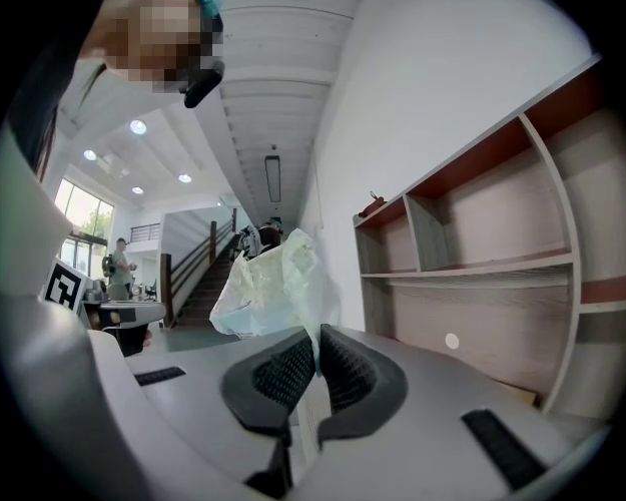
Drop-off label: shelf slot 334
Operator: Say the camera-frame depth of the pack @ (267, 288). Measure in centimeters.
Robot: approximately 12.4 centimetres
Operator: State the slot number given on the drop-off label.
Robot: Slot 334
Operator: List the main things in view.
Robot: Gripper, plastic bag, shelves, staircase, person, window
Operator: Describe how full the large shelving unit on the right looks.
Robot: The shelving unit looks mostly empty.
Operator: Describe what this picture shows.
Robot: A black gripper holds a crumpled, pale plastic bag in a bright room with wooden shelves on the right and a staircase and a standing person in the background.
